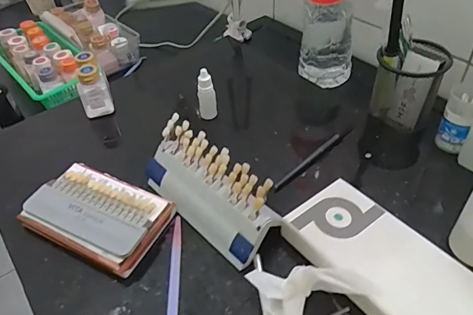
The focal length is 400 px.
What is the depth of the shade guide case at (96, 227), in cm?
44.8
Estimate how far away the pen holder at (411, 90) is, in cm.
54.0
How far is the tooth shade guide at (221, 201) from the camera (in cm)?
43.6
